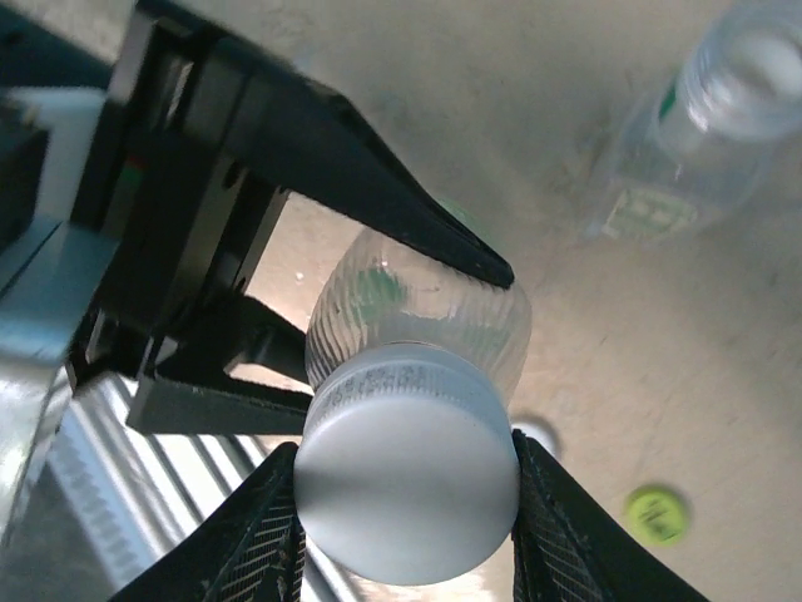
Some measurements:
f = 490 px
remaining end effector advance to the bottle at (x=689, y=157): 11.5 centimeters
L/R of the bottle at (x=689, y=157) w.r.t. gripper: Right
the white cap at (x=407, y=463) from gripper fingertips: 1.8 centimeters
Own-frame vertical TCP shift toward the bottle at (x=689, y=157): Up
